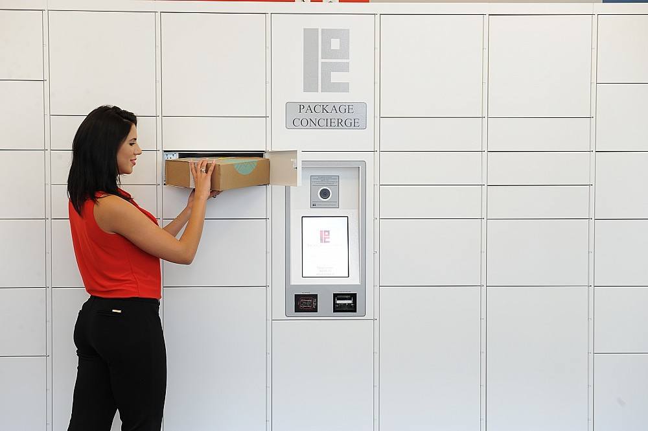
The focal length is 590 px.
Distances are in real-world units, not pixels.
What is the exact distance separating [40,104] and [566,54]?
9.26 ft

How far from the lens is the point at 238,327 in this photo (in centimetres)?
321

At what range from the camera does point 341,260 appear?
3254 mm

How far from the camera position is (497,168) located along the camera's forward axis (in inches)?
127

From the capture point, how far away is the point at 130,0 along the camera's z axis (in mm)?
3109

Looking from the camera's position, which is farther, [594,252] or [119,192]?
[594,252]

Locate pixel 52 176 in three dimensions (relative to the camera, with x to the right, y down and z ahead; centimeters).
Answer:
(-143, -21, 314)

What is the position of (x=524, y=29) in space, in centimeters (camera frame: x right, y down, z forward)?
(109, -101, 321)

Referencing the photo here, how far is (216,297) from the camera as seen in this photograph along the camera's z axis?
321 centimetres

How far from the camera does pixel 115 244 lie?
95.3 inches

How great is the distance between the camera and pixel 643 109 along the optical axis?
324cm

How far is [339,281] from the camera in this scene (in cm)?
324

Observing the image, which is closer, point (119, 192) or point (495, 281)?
point (119, 192)

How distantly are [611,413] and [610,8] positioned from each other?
87.7 inches

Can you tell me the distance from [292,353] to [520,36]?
212cm

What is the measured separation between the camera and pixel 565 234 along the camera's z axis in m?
3.26

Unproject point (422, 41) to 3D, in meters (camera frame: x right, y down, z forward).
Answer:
(0.53, -0.93, 3.19)

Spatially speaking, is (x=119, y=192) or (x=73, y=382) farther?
(x=73, y=382)

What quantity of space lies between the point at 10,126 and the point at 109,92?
1.79ft

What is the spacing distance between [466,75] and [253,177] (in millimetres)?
1274

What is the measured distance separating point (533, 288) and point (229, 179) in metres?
1.76
